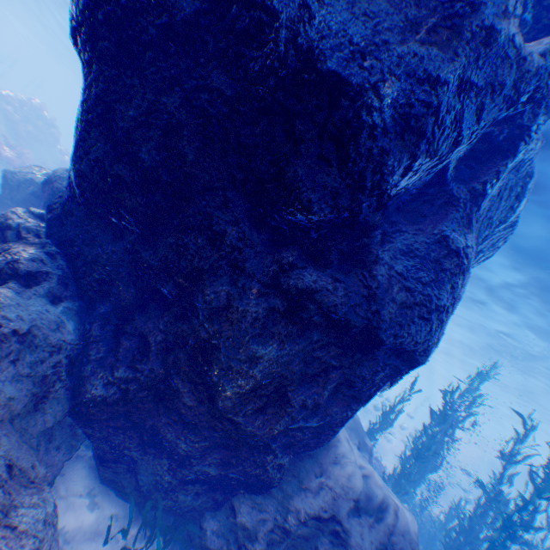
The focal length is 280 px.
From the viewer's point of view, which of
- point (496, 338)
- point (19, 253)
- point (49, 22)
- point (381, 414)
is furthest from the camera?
point (49, 22)

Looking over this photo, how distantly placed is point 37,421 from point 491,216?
7.63m

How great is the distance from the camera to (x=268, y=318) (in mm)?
3375

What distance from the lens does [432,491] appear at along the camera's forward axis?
11344mm

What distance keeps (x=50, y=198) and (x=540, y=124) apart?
9.32 m

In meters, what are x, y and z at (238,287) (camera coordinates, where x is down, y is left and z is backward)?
(0.16, 0.46, -3.47)

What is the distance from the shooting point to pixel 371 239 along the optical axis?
134 inches

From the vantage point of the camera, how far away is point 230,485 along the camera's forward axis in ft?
15.1

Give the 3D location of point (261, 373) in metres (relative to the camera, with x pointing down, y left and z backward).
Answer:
(1.21, 0.16, -3.37)

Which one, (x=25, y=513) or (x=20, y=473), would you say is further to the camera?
(x=20, y=473)

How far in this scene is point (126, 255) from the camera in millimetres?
4215

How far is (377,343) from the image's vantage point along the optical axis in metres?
3.57

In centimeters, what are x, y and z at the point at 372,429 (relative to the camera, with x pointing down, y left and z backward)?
(617, -390, -1099)

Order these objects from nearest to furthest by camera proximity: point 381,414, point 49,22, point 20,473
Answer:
point 20,473 → point 381,414 → point 49,22

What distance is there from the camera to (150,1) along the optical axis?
274 centimetres

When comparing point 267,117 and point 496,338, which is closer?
point 267,117

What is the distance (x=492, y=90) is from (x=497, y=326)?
2090 centimetres

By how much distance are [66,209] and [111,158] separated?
1.43m

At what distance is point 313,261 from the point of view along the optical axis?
355 cm

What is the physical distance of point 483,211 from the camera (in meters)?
4.59

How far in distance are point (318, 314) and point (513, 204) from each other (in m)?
4.68

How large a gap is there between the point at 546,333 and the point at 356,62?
20.0 meters

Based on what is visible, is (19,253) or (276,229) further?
(19,253)
